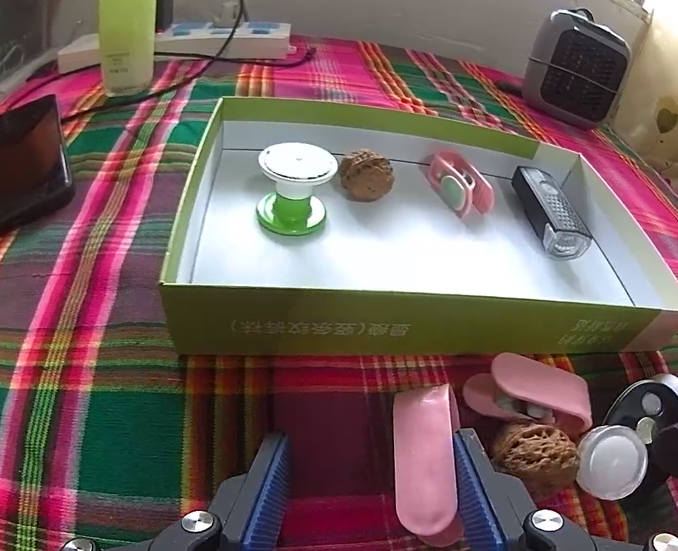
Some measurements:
Find the distance between pixel (128, 476) and the camera. I need it in centimeters.
10.9cm

Report the depth value at pixel (434, 31). I need it in centimeters.
55.2cm

Work out how far pixel (490, 121) is from pixel (609, 15). I need it in centimeters.
48.4cm

I'd like to know how much farther pixel (357, 20) is than pixel (131, 381) from where the camera is. I need it in centimeters.
40.1cm

